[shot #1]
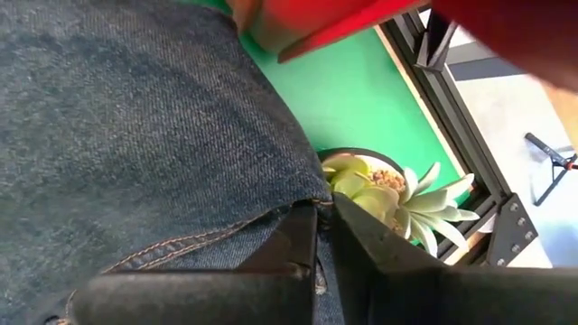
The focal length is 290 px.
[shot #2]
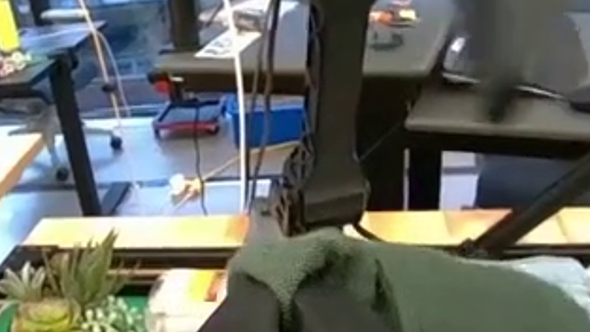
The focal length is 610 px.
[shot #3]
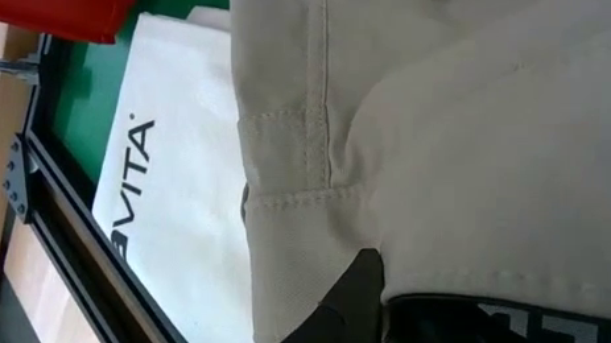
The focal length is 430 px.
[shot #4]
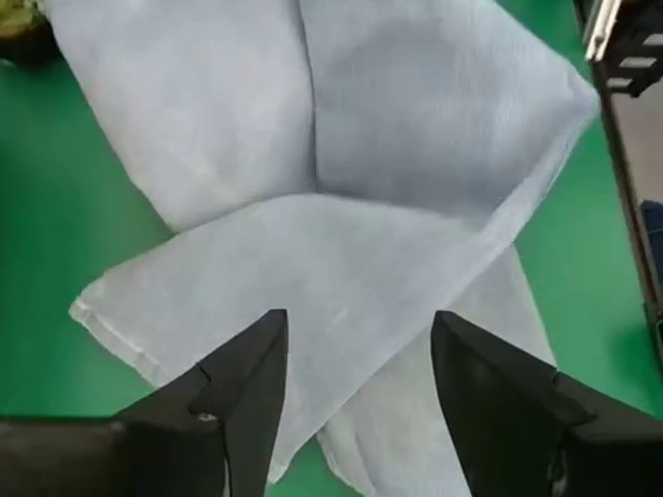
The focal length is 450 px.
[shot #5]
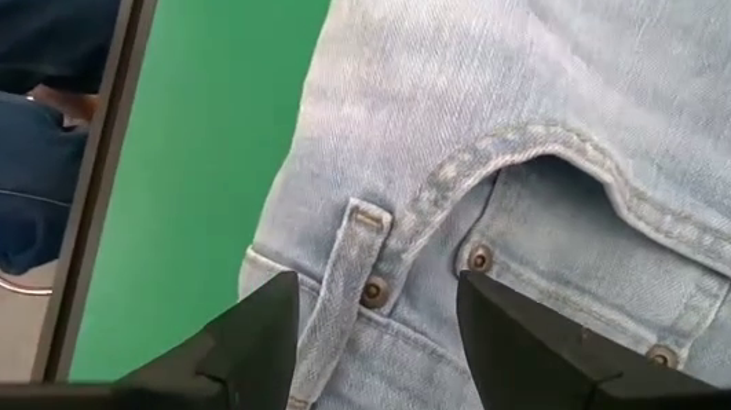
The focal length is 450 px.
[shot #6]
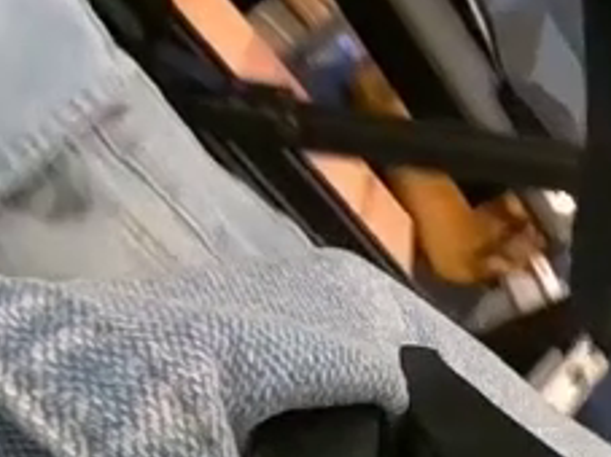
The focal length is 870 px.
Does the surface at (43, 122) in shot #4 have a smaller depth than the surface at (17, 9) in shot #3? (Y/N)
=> N
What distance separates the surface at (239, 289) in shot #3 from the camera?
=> 21.1 cm
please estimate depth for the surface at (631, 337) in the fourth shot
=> 41.8 cm
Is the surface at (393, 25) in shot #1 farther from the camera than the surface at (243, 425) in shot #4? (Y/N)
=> Y
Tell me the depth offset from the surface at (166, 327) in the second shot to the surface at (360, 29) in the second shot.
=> -9.8 cm
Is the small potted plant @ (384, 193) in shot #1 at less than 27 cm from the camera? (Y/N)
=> Y
